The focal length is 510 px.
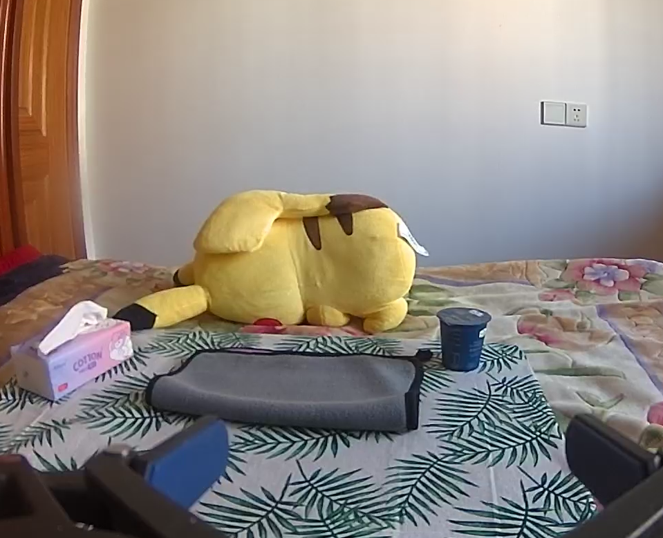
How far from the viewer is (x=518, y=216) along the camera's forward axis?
171.6cm

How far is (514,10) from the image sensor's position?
5.075 ft

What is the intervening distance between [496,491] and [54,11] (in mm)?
2152

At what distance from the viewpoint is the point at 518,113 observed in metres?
1.63

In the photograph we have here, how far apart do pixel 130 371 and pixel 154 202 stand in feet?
4.83

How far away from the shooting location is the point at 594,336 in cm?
72.6

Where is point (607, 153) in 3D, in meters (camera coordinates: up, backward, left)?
(0.425, -1.595, -0.961)

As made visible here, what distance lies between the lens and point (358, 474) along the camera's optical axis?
0.41 metres

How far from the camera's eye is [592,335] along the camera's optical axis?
73.5 centimetres

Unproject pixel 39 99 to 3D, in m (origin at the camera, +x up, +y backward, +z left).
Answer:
(0.650, -1.648, 1.127)

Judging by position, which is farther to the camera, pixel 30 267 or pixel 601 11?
pixel 601 11

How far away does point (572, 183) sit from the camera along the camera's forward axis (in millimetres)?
1646

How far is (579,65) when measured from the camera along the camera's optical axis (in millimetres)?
1545

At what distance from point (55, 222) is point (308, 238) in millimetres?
1451

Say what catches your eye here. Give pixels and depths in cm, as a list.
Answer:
- pink tissue box (71, 360): 55.1 cm
- grey towel (289, 390): 54.1 cm
- dark blue cup (462, 338): 59.2 cm
- yellow plush toy (301, 260): 82.9 cm

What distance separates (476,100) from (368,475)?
153.1 cm

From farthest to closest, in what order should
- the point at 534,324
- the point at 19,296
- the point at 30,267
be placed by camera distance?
the point at 30,267
the point at 19,296
the point at 534,324
